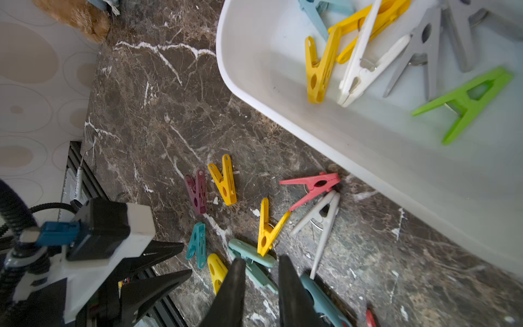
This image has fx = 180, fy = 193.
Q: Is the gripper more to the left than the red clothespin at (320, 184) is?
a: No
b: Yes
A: b
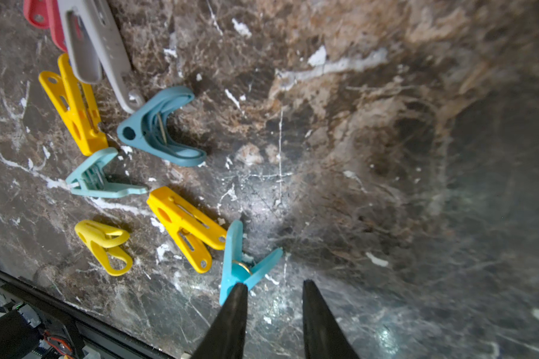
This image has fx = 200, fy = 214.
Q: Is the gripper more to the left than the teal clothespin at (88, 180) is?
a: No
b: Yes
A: a
